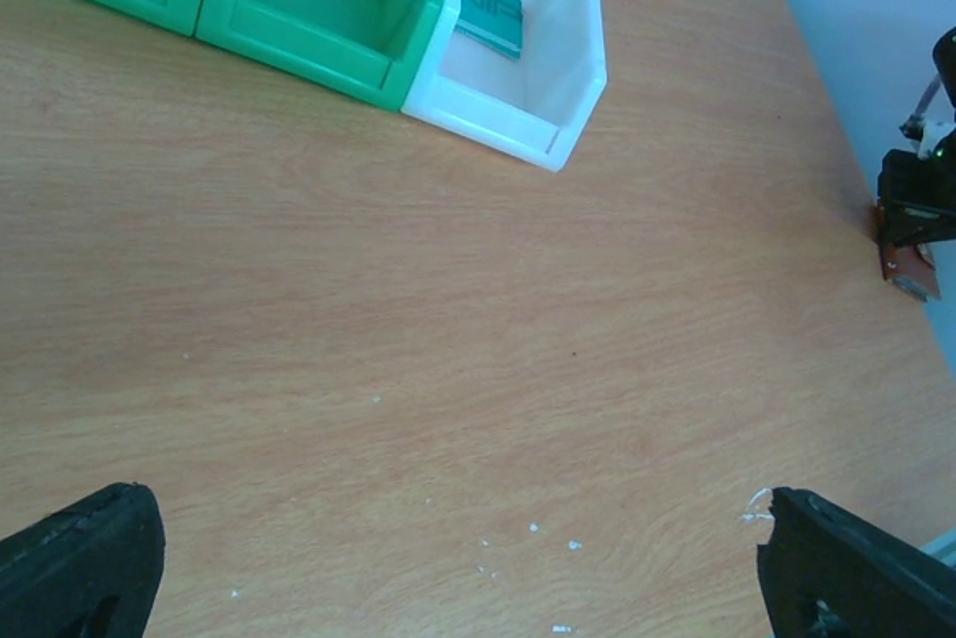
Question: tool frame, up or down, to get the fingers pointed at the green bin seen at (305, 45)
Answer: up

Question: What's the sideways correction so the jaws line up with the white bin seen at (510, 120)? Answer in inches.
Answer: 1.2 in to the right

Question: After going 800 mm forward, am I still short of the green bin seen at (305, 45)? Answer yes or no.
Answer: no

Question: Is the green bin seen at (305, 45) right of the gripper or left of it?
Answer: left

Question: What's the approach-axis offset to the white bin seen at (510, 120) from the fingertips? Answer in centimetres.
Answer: 36.5 cm

